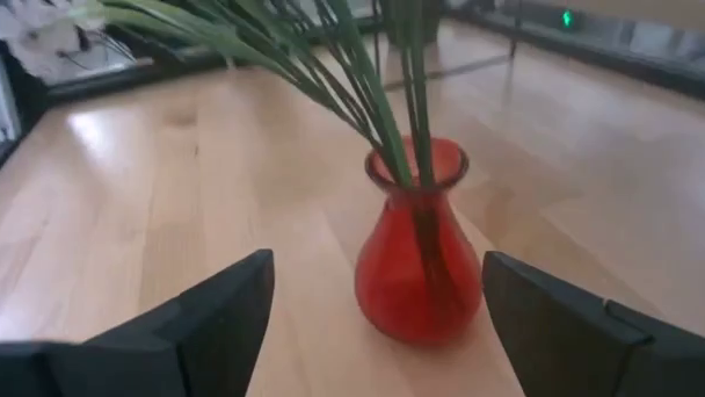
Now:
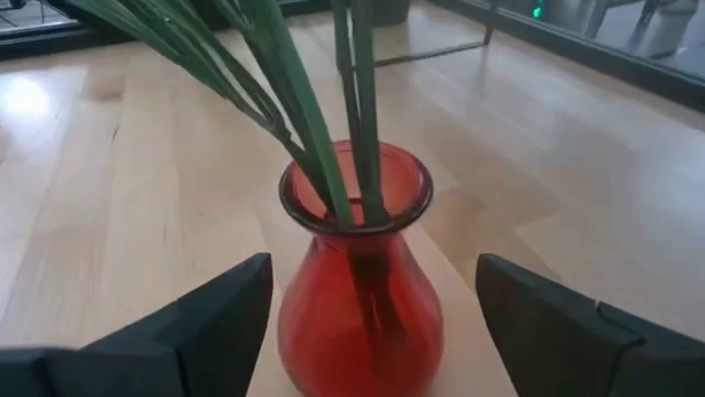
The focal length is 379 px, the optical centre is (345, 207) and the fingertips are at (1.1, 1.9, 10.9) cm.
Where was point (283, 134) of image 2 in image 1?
[366, 131]
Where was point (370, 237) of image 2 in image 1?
[426, 196]
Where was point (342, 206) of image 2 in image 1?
[406, 175]
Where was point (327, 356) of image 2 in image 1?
[394, 296]
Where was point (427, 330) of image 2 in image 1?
[468, 279]
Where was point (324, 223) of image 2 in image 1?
[394, 185]
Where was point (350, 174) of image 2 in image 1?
[411, 157]
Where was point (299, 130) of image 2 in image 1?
[377, 127]
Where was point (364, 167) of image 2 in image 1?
[421, 148]
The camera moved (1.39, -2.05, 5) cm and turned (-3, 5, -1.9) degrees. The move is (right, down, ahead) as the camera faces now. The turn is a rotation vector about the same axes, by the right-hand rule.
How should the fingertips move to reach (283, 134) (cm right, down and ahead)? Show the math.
Match in image 1: (366, 131)
Lens distortion: small
With the camera's turn undone = (366, 131) rotated by (3, -5, 1.9) degrees = (336, 110)
Disparity in x = 336 - 283 = 53 px
Pixels from centre = 336 - 345 = -9 px
Depth = (focal length · move right - pixels from centre · move ahead) / disparity = (379 · 1.39 - (-9) · 5) / 53 = (526.81 - (-45)) / 53 = 571.81 / 53 = 10.8 cm
Right of the camera = (x - centre x) · depth / focal length = (283 - 345) · 10.8 / 379 = -1.8 cm
Down from the camera = (y - centre y) · depth / focal length = (134 - 207) · 10.8 / 379 = -2.1 cm
Offset = (right, down, depth) - fingertips = (-1.8, -2.1, 10.8) - (1.1, 1.9, 10.9) = (-2.9, -4.0, -0.1) cm
If I closed now, would that point be between the fingertips? no
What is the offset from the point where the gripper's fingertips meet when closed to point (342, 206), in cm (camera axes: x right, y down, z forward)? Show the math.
Match in image 1: (406, 175)
Lens distortion: small
With the camera's turn undone = (406, 175) rotated by (3, -5, 1.9) degrees = (374, 157)
Disparity in y = 157 - 206 = -49 px
Pixels from centre = 157 - 207 = -50 px
Depth = (focal length · move down - pixels from centre · move ahead) / disparity = (379 · (-2.05) - (-50) · 5) / (-49) = (-776.95 - (-250)) / (-49) = -526.95 / (-49) = 10.8 cm
Right of the camera = (x - centre x) · depth / focal length = (342 - 345) · 10.8 / 379 = -0.1 cm
Down from the camera = (y - centre y) · depth / focal length = (206 - 207) · 10.8 / 379 = 0.0 cm
Offset = (right, down, depth) - fingertips = (-0.1, 0.0, 10.8) - (1.1, 1.9, 10.9) = (-1.2, -1.9, -0.1) cm
If I closed now, would that point be between the fingertips? no
